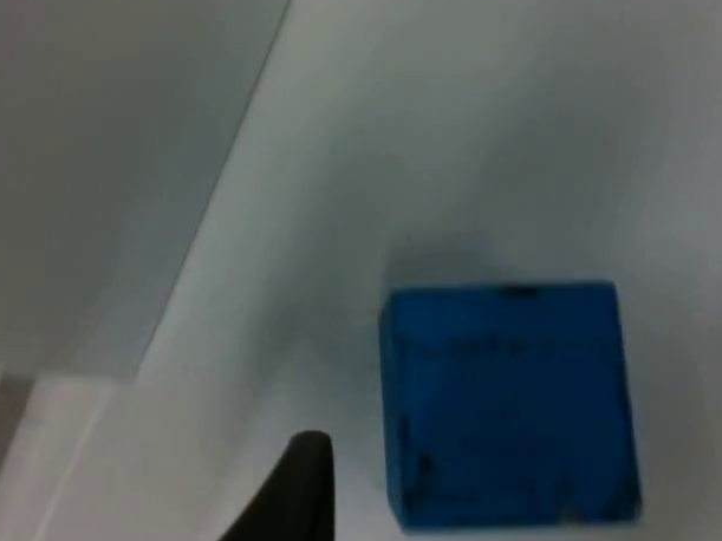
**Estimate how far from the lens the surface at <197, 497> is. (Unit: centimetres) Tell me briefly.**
The depth of the surface at <197, 497> is 18.5 cm.

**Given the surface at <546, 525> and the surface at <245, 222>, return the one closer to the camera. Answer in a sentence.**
Checking the surface at <546, 525> against the surface at <245, 222>, the one with less depth is the surface at <546, 525>.

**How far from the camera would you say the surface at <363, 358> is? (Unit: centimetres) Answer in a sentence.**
In this image, the depth of the surface at <363, 358> is roughly 19.4 cm.

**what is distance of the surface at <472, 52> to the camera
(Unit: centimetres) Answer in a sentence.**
The range from the camera to the surface at <472, 52> is 21.6 cm.

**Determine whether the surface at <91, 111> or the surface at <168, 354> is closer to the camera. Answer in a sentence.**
Of the surface at <91, 111> and the surface at <168, 354>, the shallower in depth is the surface at <91, 111>.

